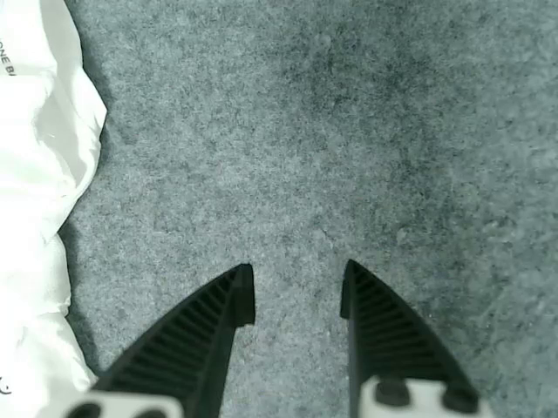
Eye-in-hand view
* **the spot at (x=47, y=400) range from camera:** 8.6 inches
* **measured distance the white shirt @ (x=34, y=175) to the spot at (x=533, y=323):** 11.0 inches
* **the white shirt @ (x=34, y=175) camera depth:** 7.4 inches
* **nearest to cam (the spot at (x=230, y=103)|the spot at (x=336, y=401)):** The spot at (x=230, y=103)
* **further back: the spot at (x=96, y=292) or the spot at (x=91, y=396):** The spot at (x=96, y=292)
